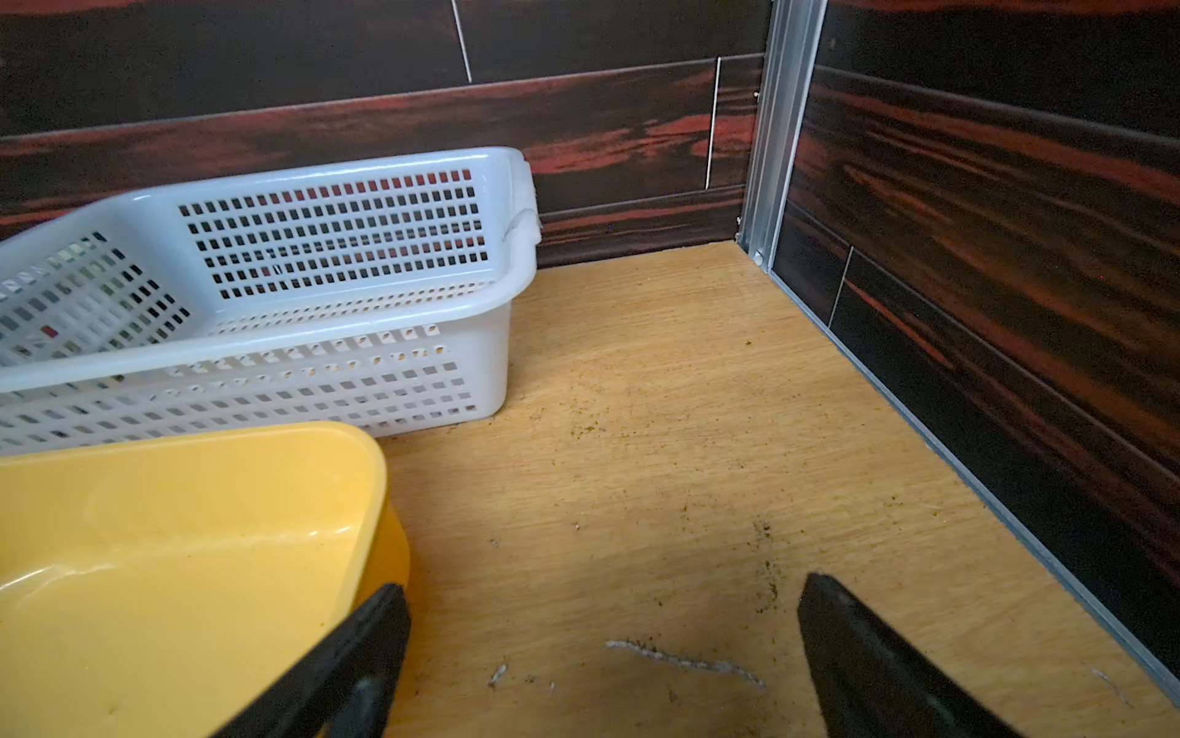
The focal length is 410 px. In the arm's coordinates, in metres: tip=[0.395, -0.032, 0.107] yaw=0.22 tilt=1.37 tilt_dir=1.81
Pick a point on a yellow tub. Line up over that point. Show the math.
Yellow tub: pixel (186, 551)
Where the gripper would land: (616, 730)
Error right in the picture ≈ -0.221 m
Error up in the picture ≈ 0.067 m
Picture right, in the arm's axes = (cos(yaw), sin(yaw)) = (cos(0.22), sin(0.22)) = (0.976, 0.218)
Picture up, in the arm's axes = (-sin(yaw), cos(yaw)) = (-0.218, 0.976)
Move = error right × picture right + error up × picture up = -0.221 × (0.976, 0.218) + 0.067 × (-0.218, 0.976) = (-0.230, 0.017) m
New position = tip + move = (0.395, -0.032) + (-0.230, 0.017) = (0.165, -0.015) m
Distance to move = √((-0.230)² + 0.017²) = 0.231 m
Already lined up (within 0.02 m)? 0.231 ≥ 0.02, so no
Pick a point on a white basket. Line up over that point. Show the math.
White basket: pixel (313, 293)
Where the gripper would land: (616, 730)
Error right in the picture ≈ -0.281 m
Error up in the picture ≈ 0.304 m
Picture right, in the arm's axes = (cos(yaw), sin(yaw)) = (cos(0.22), sin(0.22)) = (0.976, 0.218)
Picture up, in the arm's axes = (-sin(yaw), cos(yaw)) = (-0.218, 0.976)
Move = error right × picture right + error up × picture up = -0.281 × (0.976, 0.218) + 0.304 × (-0.218, 0.976) = (-0.341, 0.235) m
New position = tip + move = (0.395, -0.032) + (-0.341, 0.235) = (0.054, 0.203) m
Distance to move = √((-0.341)² + 0.235²) = 0.414 m
Already lined up (within 0.02 m)? 0.414 ≥ 0.02, so no
